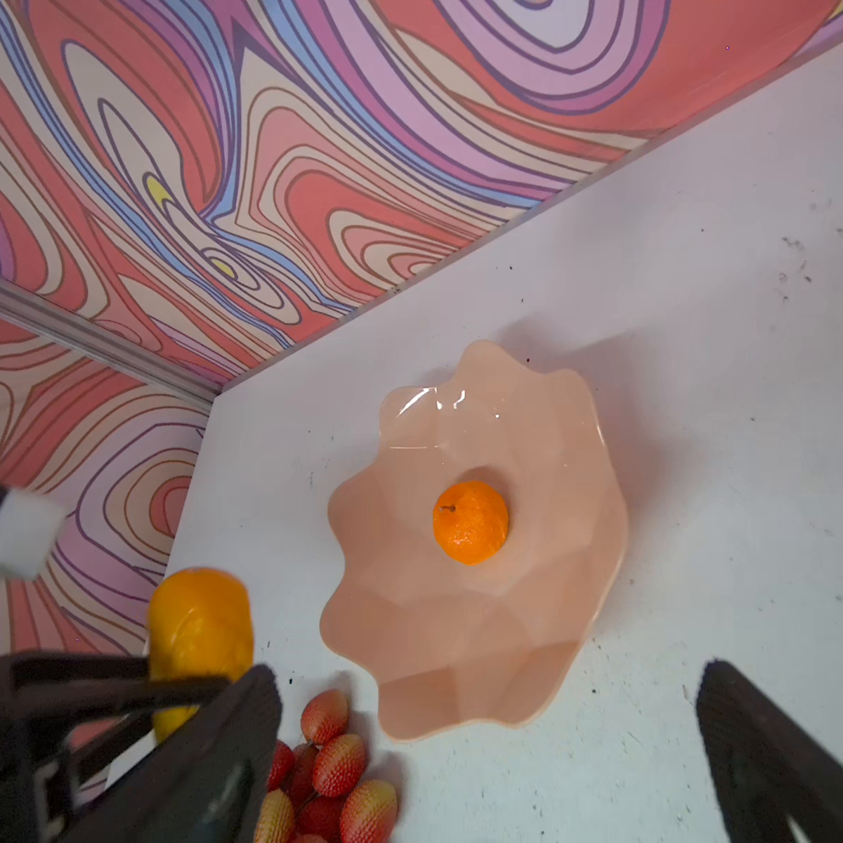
Prompt: To get the fruit bowl at [464, 639] onto the orange at [468, 511], is the required image direction down or up?
A) down
B) up
Response: B

Prompt: The strawberry at [370, 806] remains still. In the picture, must the fruit bowl at [464, 639] travel down or up to get to it?
A) down
B) up
Response: A

Prompt: Lateral alignment with the strawberry at [370, 806]: which direction should the gripper move?
A) right
B) left
Response: B

Prompt: Which side of the jaws is the fruit bowl at [464, 639] on in the picture, left or right?
A) right
B) left
Response: B

